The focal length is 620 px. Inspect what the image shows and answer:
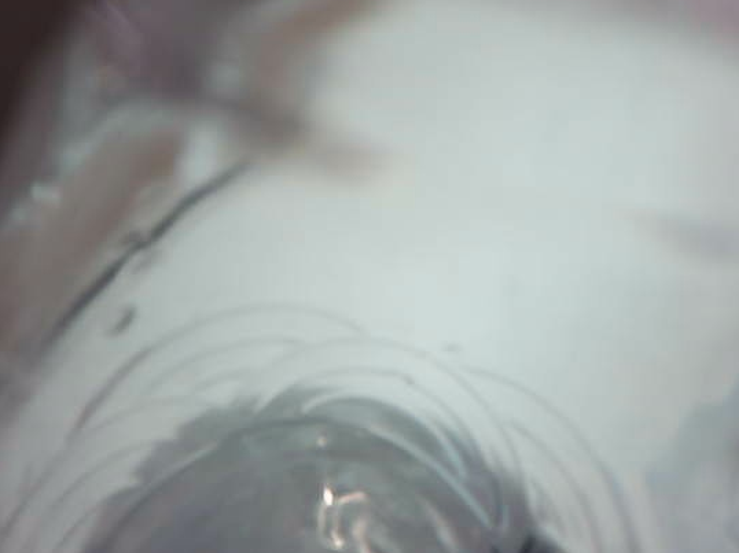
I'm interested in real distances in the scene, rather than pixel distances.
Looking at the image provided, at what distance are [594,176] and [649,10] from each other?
113 mm

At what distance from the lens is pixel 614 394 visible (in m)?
0.222

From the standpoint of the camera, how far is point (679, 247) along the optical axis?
24.1 centimetres

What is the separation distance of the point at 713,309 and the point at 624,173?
0.074m

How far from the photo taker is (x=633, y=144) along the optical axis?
0.275 m

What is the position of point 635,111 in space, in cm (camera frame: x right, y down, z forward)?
(12.3, -7.6, 28.5)

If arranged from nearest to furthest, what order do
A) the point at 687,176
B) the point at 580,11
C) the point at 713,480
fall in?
the point at 713,480 → the point at 687,176 → the point at 580,11

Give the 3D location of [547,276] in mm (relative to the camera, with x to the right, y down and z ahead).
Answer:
(74, 0, 257)

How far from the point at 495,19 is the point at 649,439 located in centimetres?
25.4

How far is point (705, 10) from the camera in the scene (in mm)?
304

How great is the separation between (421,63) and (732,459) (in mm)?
259

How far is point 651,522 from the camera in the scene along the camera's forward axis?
196 millimetres

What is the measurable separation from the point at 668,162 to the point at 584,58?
0.084 meters

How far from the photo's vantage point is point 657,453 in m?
0.206

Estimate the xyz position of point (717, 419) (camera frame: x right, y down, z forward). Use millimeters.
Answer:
(114, 47, 204)

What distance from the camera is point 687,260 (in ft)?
0.777

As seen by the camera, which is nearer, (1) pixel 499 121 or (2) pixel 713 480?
(2) pixel 713 480

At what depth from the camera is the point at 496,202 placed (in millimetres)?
286

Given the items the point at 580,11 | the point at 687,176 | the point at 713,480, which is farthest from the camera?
the point at 580,11

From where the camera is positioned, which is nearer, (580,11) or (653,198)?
(653,198)

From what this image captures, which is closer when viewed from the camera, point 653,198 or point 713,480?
point 713,480

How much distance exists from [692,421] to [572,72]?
0.187 m

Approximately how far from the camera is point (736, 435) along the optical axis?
199 millimetres
